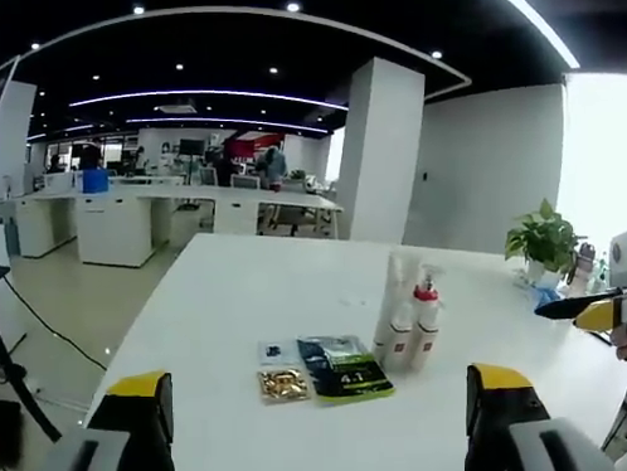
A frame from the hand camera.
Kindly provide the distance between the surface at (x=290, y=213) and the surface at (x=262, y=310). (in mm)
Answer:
2966 millimeters
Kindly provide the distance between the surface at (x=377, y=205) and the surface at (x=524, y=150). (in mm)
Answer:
1767 millimeters
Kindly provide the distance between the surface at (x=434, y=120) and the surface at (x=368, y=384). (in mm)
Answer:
3858 millimeters
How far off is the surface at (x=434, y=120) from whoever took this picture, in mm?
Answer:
3273 millimeters
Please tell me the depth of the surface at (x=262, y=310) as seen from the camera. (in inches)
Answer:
20.6 inches
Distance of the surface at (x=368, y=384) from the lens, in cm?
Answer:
33.5 centimeters
